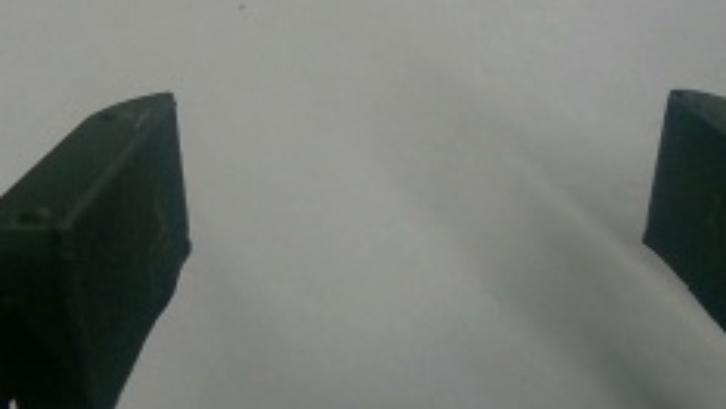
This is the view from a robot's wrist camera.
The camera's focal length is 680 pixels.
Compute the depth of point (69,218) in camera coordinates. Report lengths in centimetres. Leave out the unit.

7.3

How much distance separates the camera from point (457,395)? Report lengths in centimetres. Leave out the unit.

14.0

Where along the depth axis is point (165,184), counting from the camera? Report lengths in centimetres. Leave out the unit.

9.8

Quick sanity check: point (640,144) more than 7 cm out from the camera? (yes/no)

yes

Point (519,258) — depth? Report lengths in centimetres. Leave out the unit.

14.4

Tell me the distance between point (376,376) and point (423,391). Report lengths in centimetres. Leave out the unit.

1.1

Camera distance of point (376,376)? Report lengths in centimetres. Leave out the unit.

14.6

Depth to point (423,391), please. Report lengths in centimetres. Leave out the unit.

14.2

